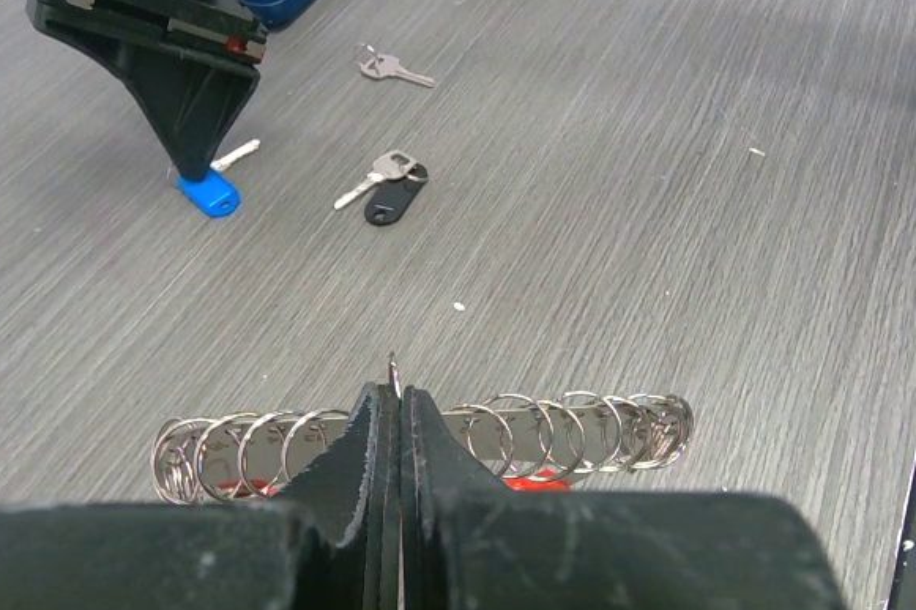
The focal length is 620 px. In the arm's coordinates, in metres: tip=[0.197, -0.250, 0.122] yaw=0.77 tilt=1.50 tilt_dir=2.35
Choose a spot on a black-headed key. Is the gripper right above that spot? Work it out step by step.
Black-headed key: pixel (387, 191)
Where the gripper would land: (440, 536)
Offset right in the image ≈ -0.022 m
Offset up in the image ≈ 0.184 m
Image right, in the arm's axes = (cos(yaw), sin(yaw)) = (cos(0.77), sin(0.77)) = (0.718, 0.696)
Image up, in the arm's axes = (-sin(yaw), cos(yaw)) = (-0.696, 0.718)
Move = offset right × image right + offset up × image up = -0.022 × (0.718, 0.696) + 0.184 × (-0.696, 0.718) = (-0.144, 0.117) m
New position = tip + move = (0.197, -0.250) + (-0.144, 0.117) = (0.053, -0.133) m
Distance to move = √((-0.144)² + 0.117²) = 0.186 m
Lined up (within 0.02 m)? 0.186 ≥ 0.02, so no
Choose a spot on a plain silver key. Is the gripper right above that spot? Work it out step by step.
Plain silver key: pixel (396, 68)
Where the gripper would land: (440, 536)
Offset right in the image ≈ -0.018 m
Offset up in the image ≈ 0.297 m
Image right, in the arm's axes = (cos(yaw), sin(yaw)) = (cos(0.77), sin(0.77)) = (0.718, 0.696)
Image up, in the arm's axes = (-sin(yaw), cos(yaw)) = (-0.696, 0.718)
Move = offset right × image right + offset up × image up = -0.018 × (0.718, 0.696) + 0.297 × (-0.696, 0.718) = (-0.220, 0.201) m
New position = tip + move = (0.197, -0.250) + (-0.220, 0.201) = (-0.023, -0.049) m
Distance to move = √((-0.220)² + 0.201²) = 0.298 m
Lined up (within 0.02 m)? 0.298 ≥ 0.02, so no
